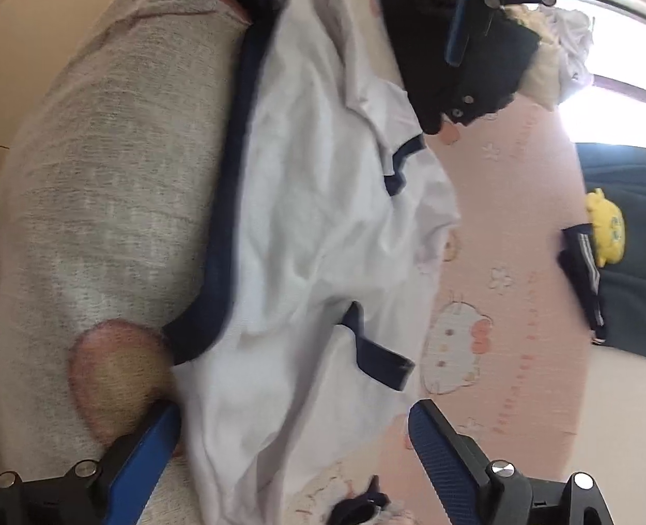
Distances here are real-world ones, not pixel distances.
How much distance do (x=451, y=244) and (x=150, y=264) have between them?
546 millimetres

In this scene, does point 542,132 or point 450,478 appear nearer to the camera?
point 450,478

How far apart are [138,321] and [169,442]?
0.04 meters

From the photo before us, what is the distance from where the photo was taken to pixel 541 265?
0.55 metres

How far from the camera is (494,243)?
0.56m

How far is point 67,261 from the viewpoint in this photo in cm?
6.0

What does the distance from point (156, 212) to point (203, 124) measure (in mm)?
34

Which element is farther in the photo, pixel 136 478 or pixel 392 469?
pixel 392 469

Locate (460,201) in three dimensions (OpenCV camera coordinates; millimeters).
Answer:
(262, -122, 563)

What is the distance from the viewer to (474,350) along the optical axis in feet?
1.75

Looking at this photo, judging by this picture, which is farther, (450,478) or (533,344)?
(533,344)

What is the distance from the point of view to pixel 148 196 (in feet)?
0.26

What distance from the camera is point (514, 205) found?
0.57m

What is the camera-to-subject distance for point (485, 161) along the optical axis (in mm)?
580

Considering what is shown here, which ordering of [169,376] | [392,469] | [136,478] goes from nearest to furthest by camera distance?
[136,478]
[169,376]
[392,469]

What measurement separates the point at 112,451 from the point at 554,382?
2.421 ft

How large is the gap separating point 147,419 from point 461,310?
0.56 meters

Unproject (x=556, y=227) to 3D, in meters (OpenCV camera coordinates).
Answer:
(0.509, -0.097, 0.557)

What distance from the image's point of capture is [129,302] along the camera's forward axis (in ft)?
0.25

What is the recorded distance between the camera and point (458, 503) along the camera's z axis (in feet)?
0.20

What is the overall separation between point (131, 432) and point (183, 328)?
3.7 centimetres

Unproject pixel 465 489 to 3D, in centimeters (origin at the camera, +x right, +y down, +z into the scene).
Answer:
(3.8, 5.5, 6.0)

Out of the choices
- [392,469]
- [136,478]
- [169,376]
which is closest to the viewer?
[136,478]
